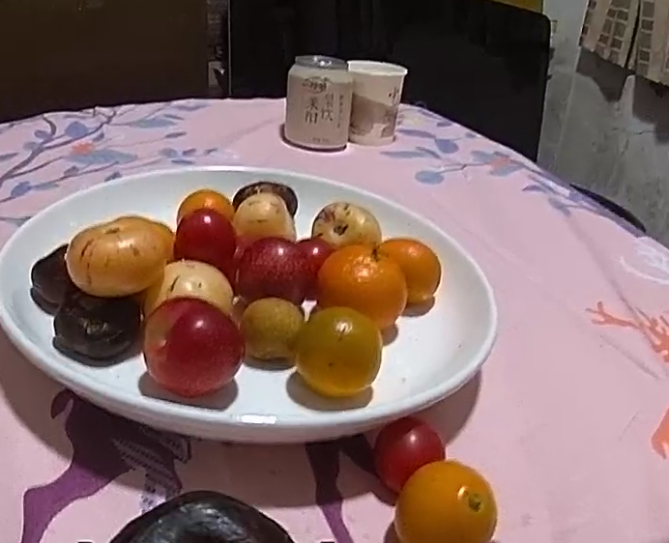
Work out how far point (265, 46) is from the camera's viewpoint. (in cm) Roughly 133.7 cm
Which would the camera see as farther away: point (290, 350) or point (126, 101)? Point (126, 101)
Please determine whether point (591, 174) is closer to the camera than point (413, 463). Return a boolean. False
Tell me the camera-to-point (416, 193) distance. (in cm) Roughly 52.1 cm
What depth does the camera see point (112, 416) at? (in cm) Roughly 22.9 cm
